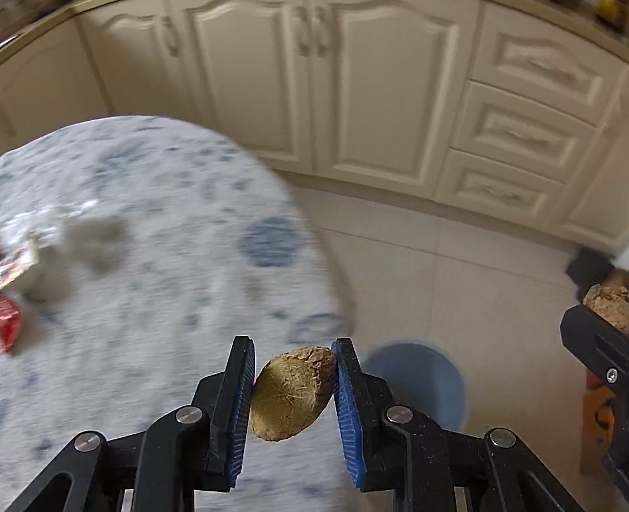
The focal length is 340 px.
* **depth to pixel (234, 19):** 749 mm
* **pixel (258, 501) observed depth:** 133 mm
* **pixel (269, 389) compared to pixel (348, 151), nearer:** pixel (269, 389)
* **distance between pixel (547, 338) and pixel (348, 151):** 877 mm
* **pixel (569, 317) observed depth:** 112 mm
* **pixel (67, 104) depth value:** 875 mm
